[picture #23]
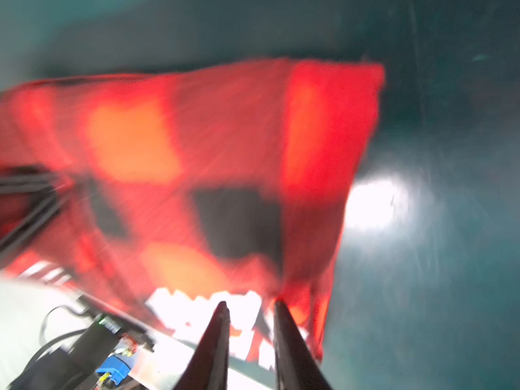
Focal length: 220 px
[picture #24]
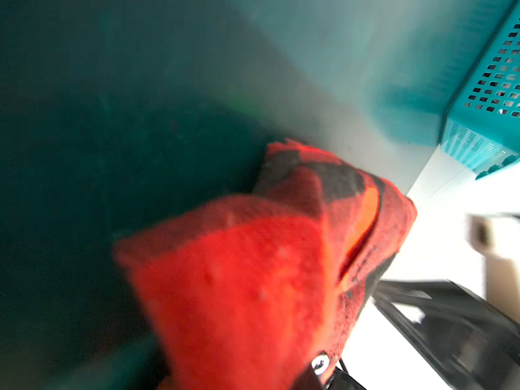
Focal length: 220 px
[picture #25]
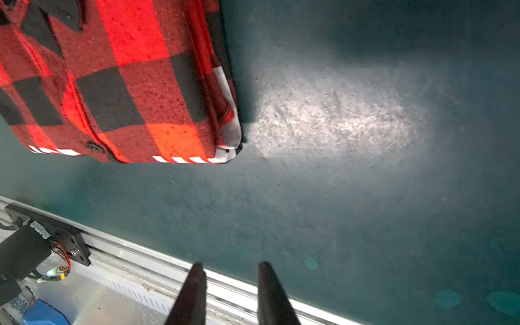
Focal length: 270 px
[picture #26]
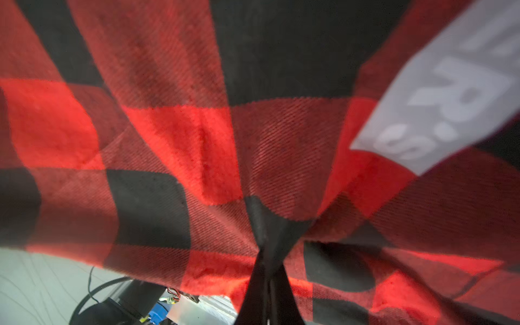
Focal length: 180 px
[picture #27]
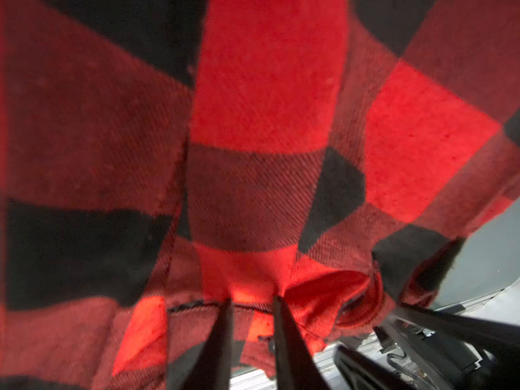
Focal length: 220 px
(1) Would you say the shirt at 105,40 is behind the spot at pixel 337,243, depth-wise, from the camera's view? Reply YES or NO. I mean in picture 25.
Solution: NO.
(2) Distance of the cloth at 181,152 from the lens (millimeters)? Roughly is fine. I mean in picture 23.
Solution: 101 millimetres.
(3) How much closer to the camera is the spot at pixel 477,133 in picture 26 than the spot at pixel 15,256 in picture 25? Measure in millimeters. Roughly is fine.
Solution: 302 millimetres.
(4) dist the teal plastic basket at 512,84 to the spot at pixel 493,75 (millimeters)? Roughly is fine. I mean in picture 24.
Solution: 25 millimetres.
